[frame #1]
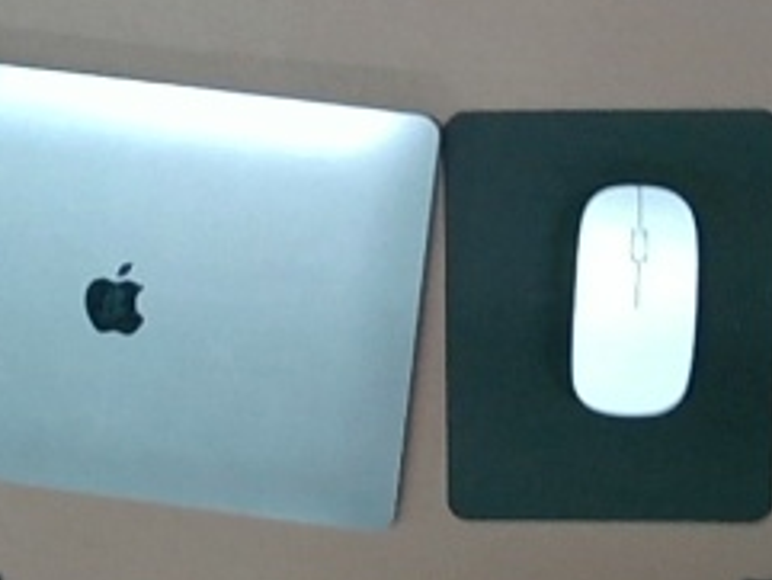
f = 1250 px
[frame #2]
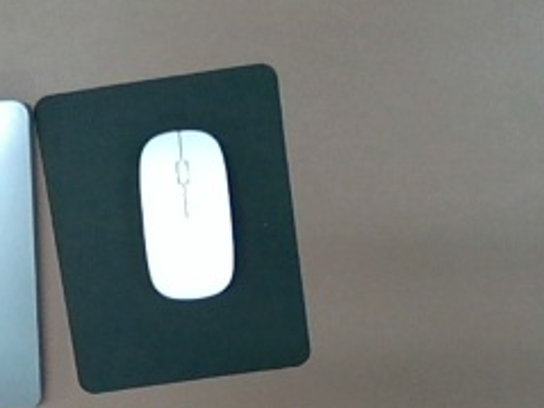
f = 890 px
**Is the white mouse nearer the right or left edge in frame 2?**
left

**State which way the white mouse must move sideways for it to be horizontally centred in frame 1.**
left

